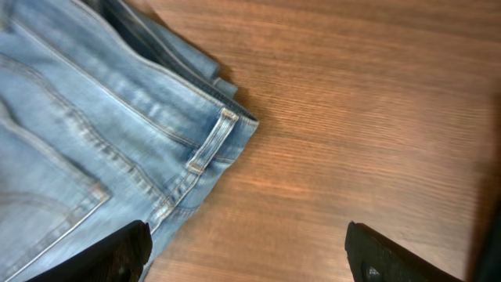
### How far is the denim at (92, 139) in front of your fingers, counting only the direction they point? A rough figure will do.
0.11 m in the pointing direction.

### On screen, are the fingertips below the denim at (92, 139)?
Yes.

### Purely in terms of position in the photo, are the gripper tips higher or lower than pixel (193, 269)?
In the photo, the gripper tips appear higher than pixel (193, 269).

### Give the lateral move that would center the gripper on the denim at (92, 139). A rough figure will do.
Close to 0.13 m to the left.

